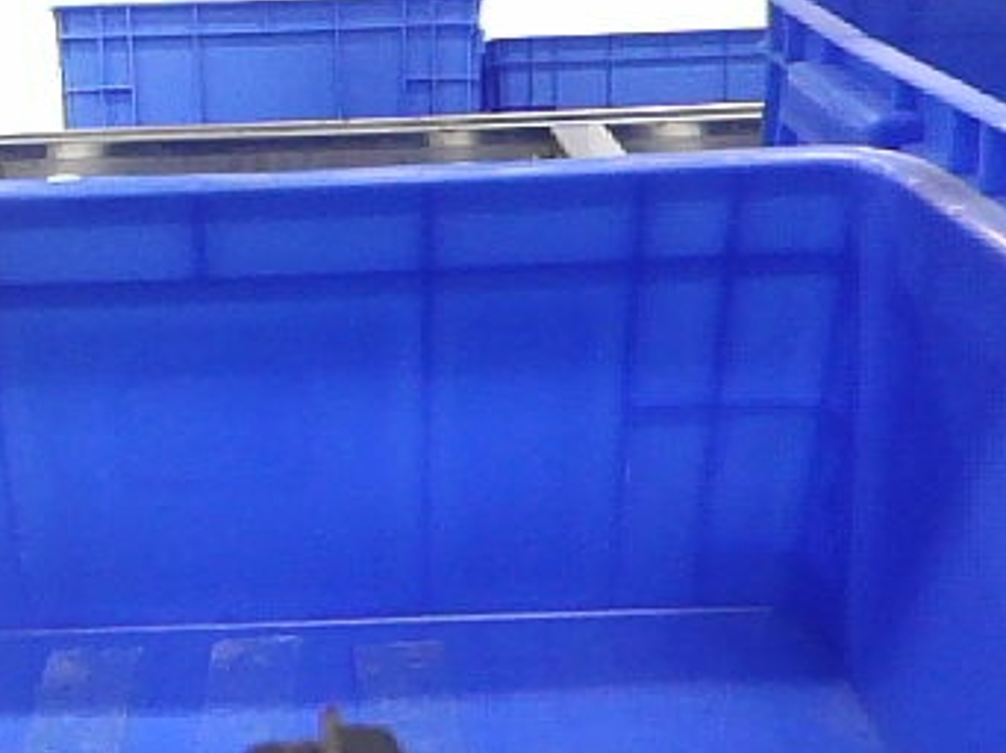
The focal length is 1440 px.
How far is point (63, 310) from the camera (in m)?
0.432
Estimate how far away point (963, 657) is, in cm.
37.0
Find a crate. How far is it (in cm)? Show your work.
Pixel: (319, 57)
Edge pixels: (64, 68), (482, 53)
Size in the image = sqrt((482 - 64)^2 + (68 - 53)^2) = 418 px
True size: about 33.8 cm
Depth = focal length * true size / size in the image = 1440 * 33.8 / 418 = 116.4 cm
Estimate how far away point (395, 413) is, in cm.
44.7
